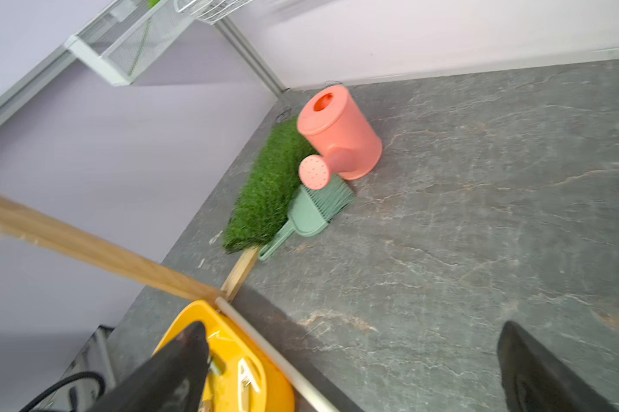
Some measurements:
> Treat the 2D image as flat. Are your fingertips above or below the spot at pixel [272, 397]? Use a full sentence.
The fingertips appear above the spot at pixel [272, 397] in the 2D image.
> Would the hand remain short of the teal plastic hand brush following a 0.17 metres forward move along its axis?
Yep
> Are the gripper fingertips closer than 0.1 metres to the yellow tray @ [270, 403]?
Nope
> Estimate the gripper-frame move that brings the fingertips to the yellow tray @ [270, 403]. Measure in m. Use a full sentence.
Shift 0.082 metres to the left, 0.241 metres down and 0.106 metres forward.
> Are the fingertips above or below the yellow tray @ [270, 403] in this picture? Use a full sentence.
In the picture, the fingertips are above the yellow tray @ [270, 403].
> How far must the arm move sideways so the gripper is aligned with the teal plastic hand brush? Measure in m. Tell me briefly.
About 0.059 metres to the left, I think.
